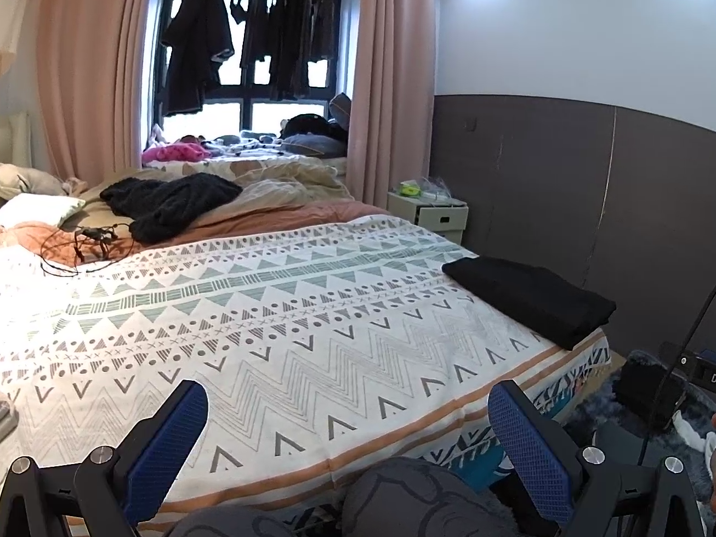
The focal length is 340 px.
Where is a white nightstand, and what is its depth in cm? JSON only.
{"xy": [444, 218], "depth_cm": 194.7}
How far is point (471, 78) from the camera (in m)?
1.804
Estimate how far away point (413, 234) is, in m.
1.227
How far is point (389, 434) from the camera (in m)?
0.410
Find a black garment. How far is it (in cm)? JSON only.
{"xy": [535, 297], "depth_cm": 68.3}
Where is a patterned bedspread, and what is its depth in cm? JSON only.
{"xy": [335, 351], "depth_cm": 56.4}
